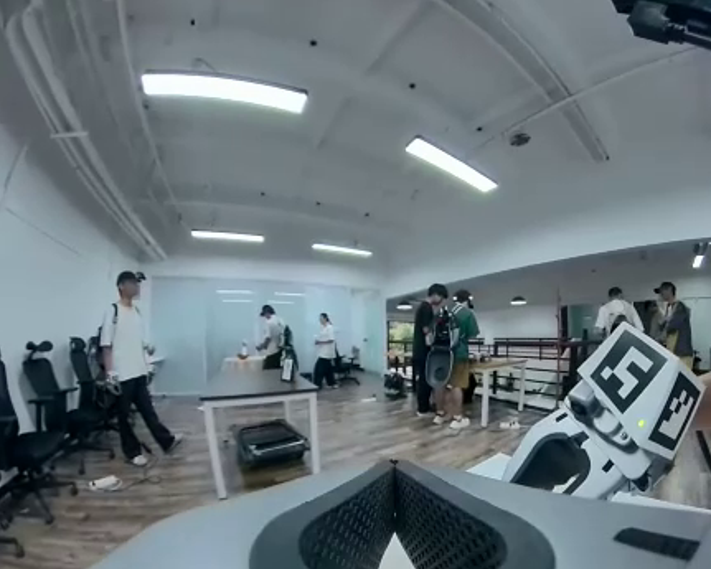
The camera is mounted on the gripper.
**Of point <451, 333> and point <347, 390>, which sits deeper in the scene?
1. point <451, 333>
2. point <347, 390>**
2

**Point <482, 129> to point <263, 297>, how far?
1. 3.5 meters
2. 5.2 meters**
2

**Report the depth value at point <474, 198>.
1. 4.4 meters
2. 19.6 meters
3. 9.3 meters**
1

